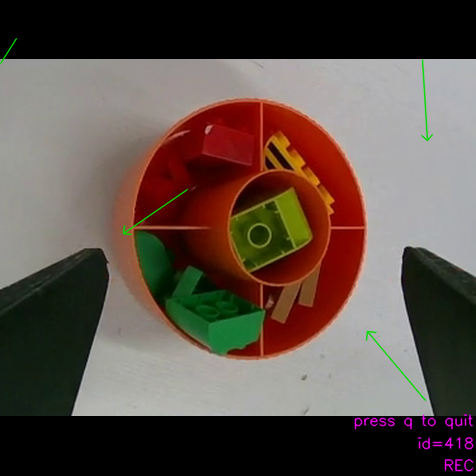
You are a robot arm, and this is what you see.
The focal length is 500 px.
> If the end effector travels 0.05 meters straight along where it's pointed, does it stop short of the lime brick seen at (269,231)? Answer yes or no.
Yes.
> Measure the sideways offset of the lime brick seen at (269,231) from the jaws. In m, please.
Right 0.006 meters.
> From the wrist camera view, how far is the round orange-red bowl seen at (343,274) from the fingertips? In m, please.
0.178 meters.
